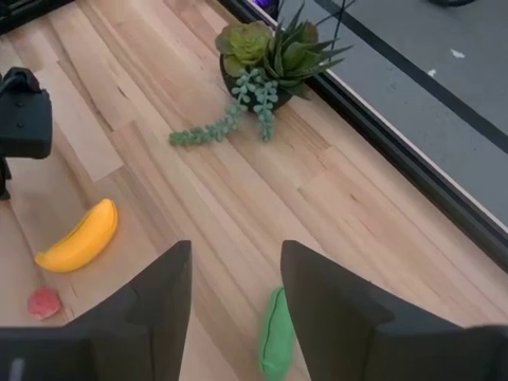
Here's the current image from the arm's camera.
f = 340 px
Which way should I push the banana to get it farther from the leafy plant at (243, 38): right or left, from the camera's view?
left
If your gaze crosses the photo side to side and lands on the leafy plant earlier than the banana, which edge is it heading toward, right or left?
left
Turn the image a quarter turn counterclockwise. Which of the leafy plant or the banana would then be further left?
the leafy plant
